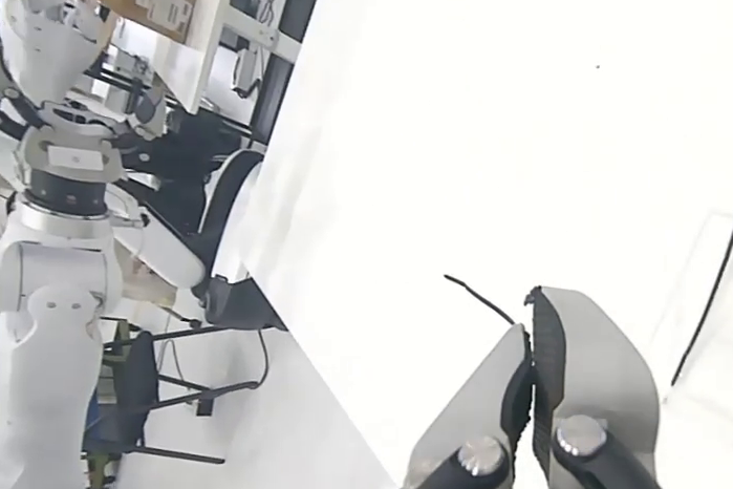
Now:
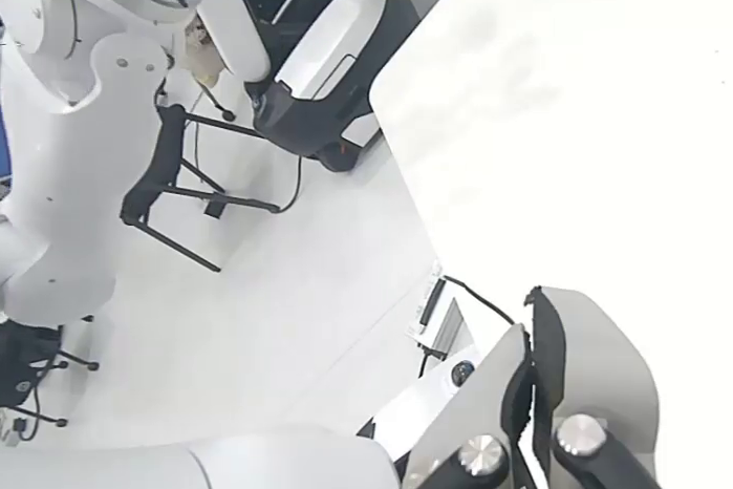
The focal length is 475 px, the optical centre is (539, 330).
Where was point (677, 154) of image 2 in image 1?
[410, 198]
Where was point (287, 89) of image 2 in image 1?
[224, 279]
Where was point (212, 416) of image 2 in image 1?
out of view
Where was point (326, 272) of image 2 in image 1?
[311, 420]
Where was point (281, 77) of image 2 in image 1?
[216, 272]
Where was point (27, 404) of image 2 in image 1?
out of view
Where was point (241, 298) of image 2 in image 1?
[249, 477]
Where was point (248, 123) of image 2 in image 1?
[205, 321]
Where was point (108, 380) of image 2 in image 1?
out of view
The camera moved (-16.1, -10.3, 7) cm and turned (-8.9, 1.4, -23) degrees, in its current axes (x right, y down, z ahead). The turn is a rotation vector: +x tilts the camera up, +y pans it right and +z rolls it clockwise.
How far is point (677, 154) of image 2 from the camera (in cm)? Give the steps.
Same point in image 1: (410, 198)
Lens distortion: small
Corrected for the turn = (410, 198) rotated by (8.9, -1.4, 23) degrees = (471, 69)
Shift in x = 471 − 677 = -206 px
Pixels from centre = 471 − 539 = -68 px
Depth = (focal length × move right − pixels from centre × move ahead) ÷ shift = (475 × (-16.1) − (-68) × 7) ÷ (-206) = (-7647.5 − (-476)) ÷ (-206) = -7171.5 ÷ (-206) = 34.8 cm
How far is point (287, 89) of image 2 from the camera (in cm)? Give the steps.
Same point in image 1: (224, 279)
Lens distortion: too large to triangulate
Estimated depth ≈ 157.2 cm
